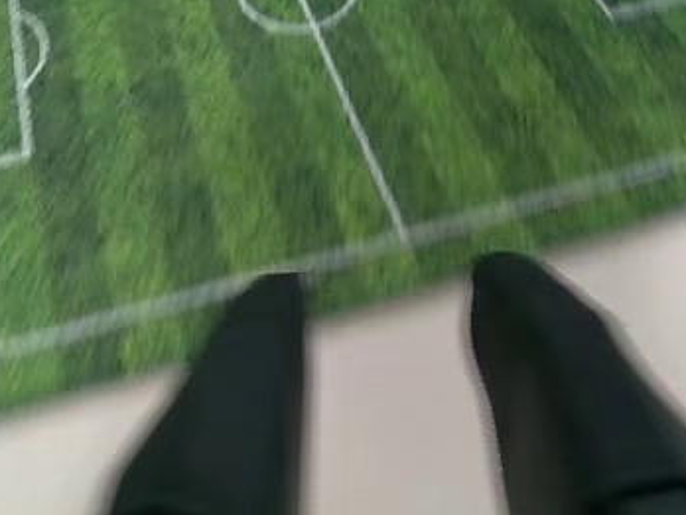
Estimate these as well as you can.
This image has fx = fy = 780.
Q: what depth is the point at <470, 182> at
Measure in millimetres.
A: about 176 mm
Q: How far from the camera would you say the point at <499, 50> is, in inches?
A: about 7.8 in
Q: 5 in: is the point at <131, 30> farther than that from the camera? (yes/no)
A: yes
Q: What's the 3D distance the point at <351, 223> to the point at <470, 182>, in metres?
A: about 0.029 m
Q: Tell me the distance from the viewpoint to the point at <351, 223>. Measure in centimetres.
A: about 17.1 cm
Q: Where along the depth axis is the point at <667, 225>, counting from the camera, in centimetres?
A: about 16.8 cm
